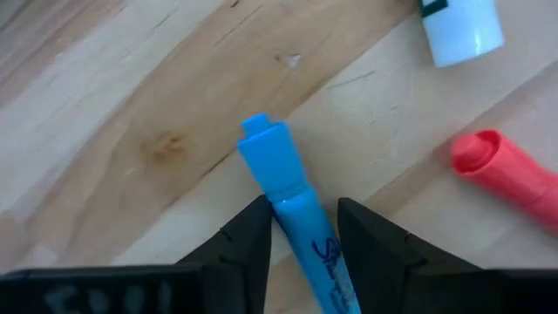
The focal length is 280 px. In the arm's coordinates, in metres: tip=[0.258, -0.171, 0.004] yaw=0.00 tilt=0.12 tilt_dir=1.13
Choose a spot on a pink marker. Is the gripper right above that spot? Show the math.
Pink marker: at (510, 174)
Where the gripper would land: (307, 208)
Gap right in the picture ≈ 0.066 m
Gap up in the picture ≈ 0.017 m
Picture right, in the arm's axes = (cos(yaw), sin(yaw)) = (cos(0.00), sin(0.00)) = (1.000, 0.000)
Picture up, in the arm's axes = (-sin(yaw), cos(yaw)) = (0.000, 1.000)
Move = gap right × picture right + gap up × picture up = 0.066 × (1.000, 0.000) + 0.017 × (0.000, 1.000) = (0.066, 0.017) m
Goal = tip + move = (0.258, -0.171) + (0.066, 0.017) = (0.324, -0.154) m
Distance to move = √(0.066² + 0.017²) = 0.068 m
Lined up (within 0.02 m)? 0.068 ≥ 0.02, so no
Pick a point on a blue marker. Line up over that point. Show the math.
Blue marker: at (283, 174)
Where the gripper would land: (307, 208)
Gap right in the picture ≈ -0.009 m
Gap up in the picture ≈ 0.016 m
Picture right, in the arm's axes = (cos(yaw), sin(yaw)) = (cos(0.00), sin(0.00)) = (1.000, 0.000)
Picture up, in the arm's axes = (-sin(yaw), cos(yaw)) = (0.000, 1.000)
Move = gap right × picture right + gap up × picture up = -0.009 × (1.000, 0.000) + 0.016 × (0.000, 1.000) = (-0.009, 0.016) m
Goal = tip + move = (0.258, -0.171) + (-0.009, 0.016) = (0.249, -0.155) m
Distance to move = √((-0.009)² + 0.016²) = 0.018 m
Lined up before the move (within 0.02 m)? 0.018 < 0.02, so yes
